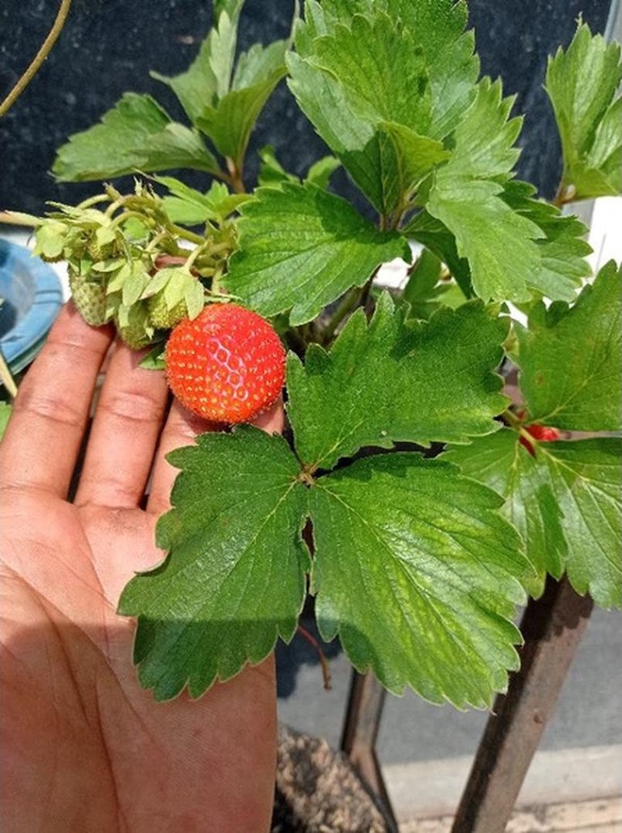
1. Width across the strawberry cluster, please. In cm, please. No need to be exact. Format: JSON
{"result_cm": 4}
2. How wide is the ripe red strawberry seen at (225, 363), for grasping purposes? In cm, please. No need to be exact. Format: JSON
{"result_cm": 3}
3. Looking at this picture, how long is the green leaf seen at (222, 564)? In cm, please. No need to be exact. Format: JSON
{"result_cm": 7}
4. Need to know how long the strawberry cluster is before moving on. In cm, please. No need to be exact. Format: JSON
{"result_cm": 7}
